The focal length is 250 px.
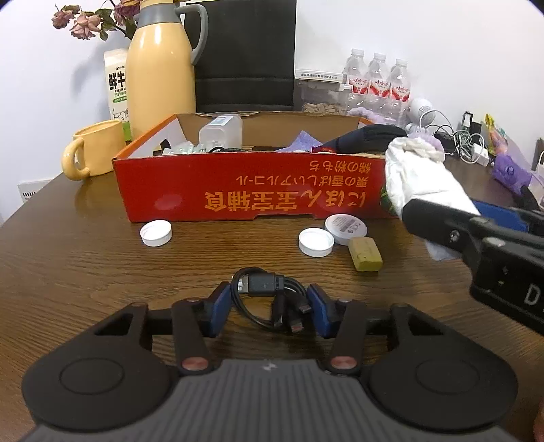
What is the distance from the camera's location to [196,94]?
1.651 feet

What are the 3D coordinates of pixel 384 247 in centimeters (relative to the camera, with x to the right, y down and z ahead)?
(10.5, 1.8, 21.9)

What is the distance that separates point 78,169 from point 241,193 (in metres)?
0.297

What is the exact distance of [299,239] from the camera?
211mm

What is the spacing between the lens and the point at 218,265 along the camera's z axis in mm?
194

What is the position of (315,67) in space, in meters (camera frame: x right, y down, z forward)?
(0.117, -0.411, 0.554)

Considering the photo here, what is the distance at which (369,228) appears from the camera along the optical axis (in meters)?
0.241

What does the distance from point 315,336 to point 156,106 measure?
1.423ft

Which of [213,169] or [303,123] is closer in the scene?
[213,169]

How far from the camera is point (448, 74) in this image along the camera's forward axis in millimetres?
511

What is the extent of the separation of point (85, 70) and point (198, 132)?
1.887ft

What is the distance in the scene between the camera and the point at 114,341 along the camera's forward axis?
0.061 metres

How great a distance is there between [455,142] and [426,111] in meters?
0.131

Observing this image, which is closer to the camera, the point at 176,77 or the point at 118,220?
the point at 118,220

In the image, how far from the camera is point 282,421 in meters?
0.040

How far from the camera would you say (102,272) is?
0.178m

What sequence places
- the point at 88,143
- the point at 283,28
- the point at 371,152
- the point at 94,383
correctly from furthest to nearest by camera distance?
the point at 283,28 → the point at 88,143 → the point at 371,152 → the point at 94,383

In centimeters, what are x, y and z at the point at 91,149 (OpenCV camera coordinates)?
(-28.4, -12.4, 31.7)

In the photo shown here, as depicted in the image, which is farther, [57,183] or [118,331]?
[57,183]

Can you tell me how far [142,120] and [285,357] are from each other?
443 millimetres

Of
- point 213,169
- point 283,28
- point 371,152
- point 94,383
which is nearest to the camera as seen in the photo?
point 94,383

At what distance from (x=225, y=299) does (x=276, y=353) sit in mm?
47

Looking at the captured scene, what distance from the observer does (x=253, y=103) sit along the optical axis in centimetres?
51.2
